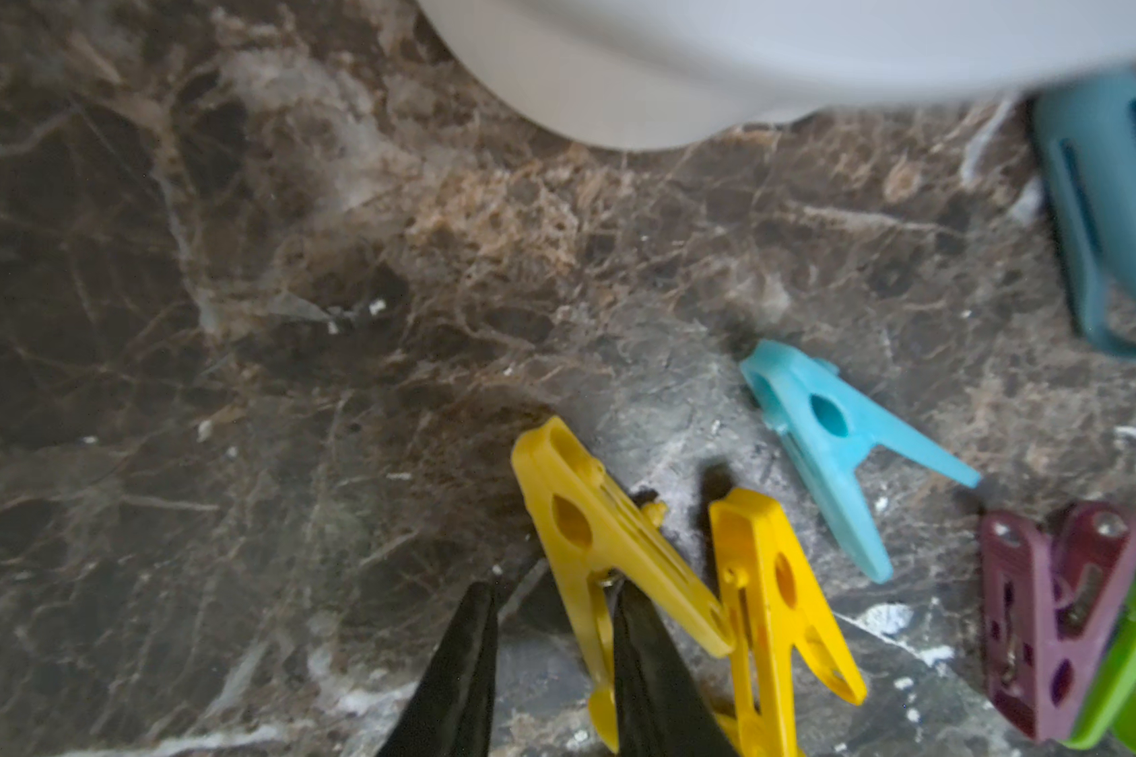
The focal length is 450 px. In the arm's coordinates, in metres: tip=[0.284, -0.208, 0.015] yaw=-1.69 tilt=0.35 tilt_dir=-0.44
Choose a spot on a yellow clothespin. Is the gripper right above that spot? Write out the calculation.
Yellow clothespin: pixel (597, 536)
Where the gripper would land: (550, 592)
Error right in the picture ≈ 0.008 m
Error up in the picture ≈ 0.020 m
Picture right, in the arm's axes = (cos(yaw), sin(yaw)) = (cos(-1.69), sin(-1.69)) = (-0.119, -0.993)
Picture up, in the arm's axes = (-sin(yaw), cos(yaw)) = (0.993, -0.119)
Move = error right * picture right + error up * picture up = 0.008 * (-0.119, -0.993) + 0.020 * (0.993, -0.119) = (0.019, -0.010) m
Target = tip + move = (0.284, -0.208) + (0.019, -0.010) = (0.303, -0.218) m
Length of the move = sqrt(0.019^2 + (-0.010)^2) = 0.021 m
Lined up (within 0.02 m)? 0.021 >= 0.02, so no
